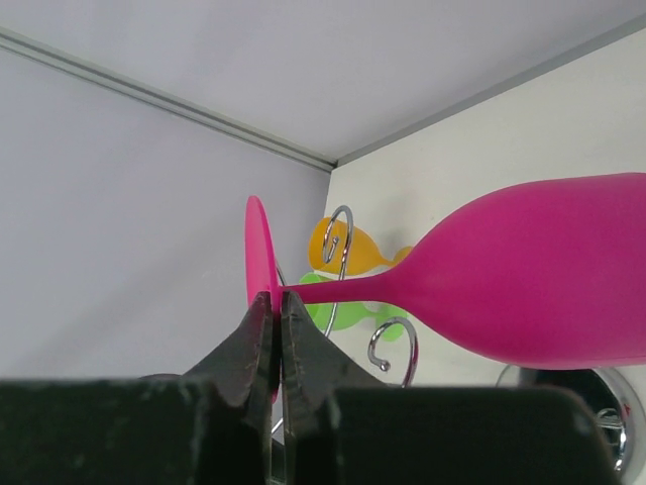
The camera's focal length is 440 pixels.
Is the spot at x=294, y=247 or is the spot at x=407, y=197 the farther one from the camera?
spot at x=294, y=247
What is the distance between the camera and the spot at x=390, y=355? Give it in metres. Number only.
0.719
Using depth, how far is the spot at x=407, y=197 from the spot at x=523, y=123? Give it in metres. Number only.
0.227
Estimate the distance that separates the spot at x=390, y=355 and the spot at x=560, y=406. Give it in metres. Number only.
0.712
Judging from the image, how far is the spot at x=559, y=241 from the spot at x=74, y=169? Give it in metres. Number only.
0.839
